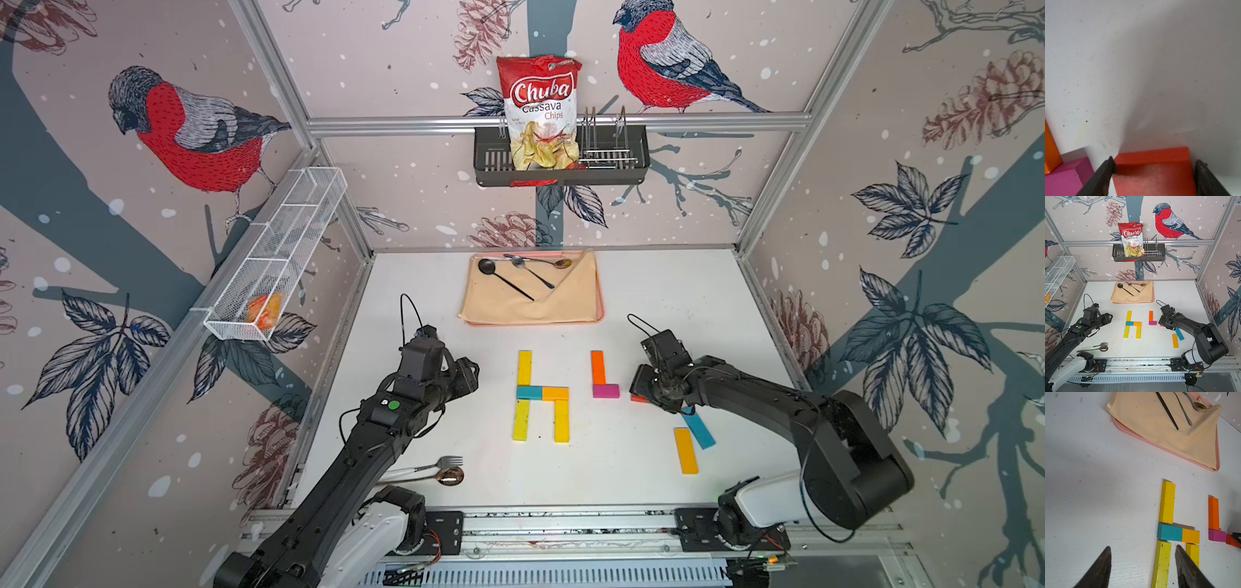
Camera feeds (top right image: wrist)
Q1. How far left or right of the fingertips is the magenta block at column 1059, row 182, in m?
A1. 0.079 to the left

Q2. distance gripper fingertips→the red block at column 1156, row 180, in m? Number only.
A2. 0.008

